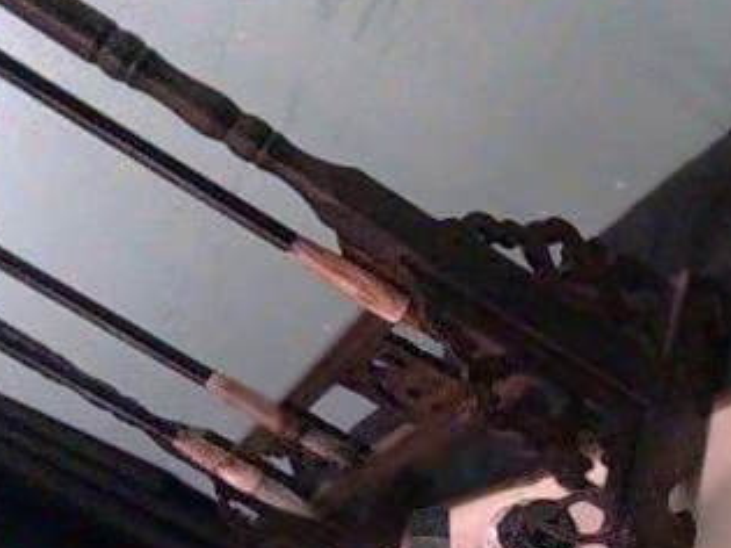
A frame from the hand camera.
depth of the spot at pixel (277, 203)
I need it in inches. 22.9 inches
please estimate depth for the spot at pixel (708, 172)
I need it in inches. 15.0 inches
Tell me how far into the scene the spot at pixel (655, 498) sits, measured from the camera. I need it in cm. 25.6 centimetres
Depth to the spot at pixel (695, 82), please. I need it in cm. 37.9 centimetres
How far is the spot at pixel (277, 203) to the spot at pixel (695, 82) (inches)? 11.2 inches
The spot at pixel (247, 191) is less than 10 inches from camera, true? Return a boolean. False
